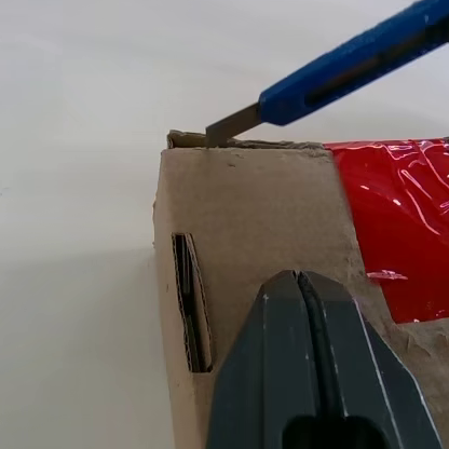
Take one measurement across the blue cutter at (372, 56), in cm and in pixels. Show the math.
True size ~ 1.1 cm
Edges: (362, 34), (382, 76)
Size in pixels = sqrt((382 - 362)**2 + (76 - 34)**2) = 47 px
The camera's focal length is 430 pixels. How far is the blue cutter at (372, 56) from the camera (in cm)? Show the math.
Depth = focal length * true size / size in pixels = 430 * 1.1 / 47 = 10.1 cm
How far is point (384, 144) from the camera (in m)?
0.13
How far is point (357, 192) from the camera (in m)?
0.12
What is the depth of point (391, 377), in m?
0.06
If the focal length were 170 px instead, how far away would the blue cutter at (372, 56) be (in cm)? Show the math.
Depth = focal length * true size / size in pixels = 170 * 1.1 / 47 = 4.0 cm
